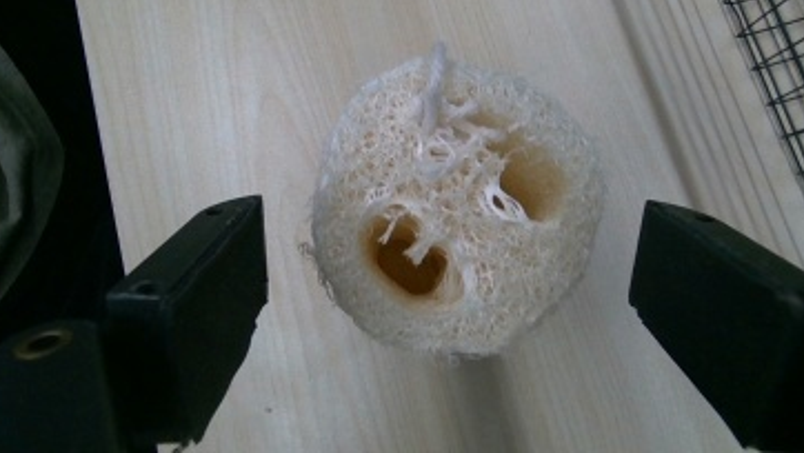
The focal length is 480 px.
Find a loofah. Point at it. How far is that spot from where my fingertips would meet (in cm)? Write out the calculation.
Where the fingertips would meet: at (439, 214), depth ≈ 11.2 cm
Loofah: at (458, 194), depth ≈ 9.8 cm
Forward = object depth − fingertip depth = 9.8 − 11.2 = -1.4 cm
Right of the fingertips ≈ 0.3 cm
Down from the fingertips ≈ -0.5 cm
Straight-line distance = √(forward² + right² + down²) = √((-1.4)² + 0.3² + (-0.5)²) = 1.5 cm
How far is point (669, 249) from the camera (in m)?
0.087
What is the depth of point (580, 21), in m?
0.183
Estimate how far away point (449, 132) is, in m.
0.097
